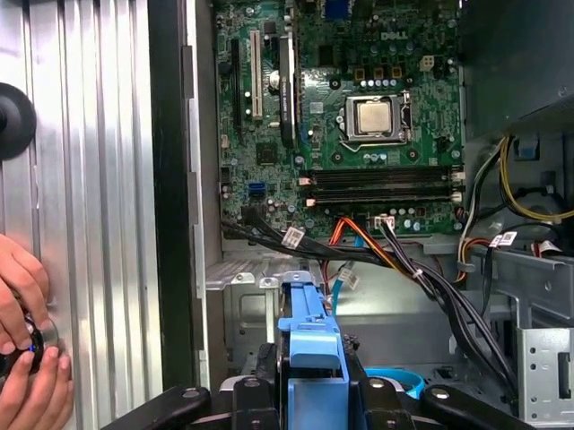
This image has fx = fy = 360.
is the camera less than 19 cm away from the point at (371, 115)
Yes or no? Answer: No
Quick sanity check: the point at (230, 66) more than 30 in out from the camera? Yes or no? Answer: No
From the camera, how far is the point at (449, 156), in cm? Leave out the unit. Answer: 35.3
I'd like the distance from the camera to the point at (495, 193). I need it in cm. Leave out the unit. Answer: 35.9
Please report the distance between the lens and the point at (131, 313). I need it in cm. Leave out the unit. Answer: 38.8
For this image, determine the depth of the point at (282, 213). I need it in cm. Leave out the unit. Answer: 35.9
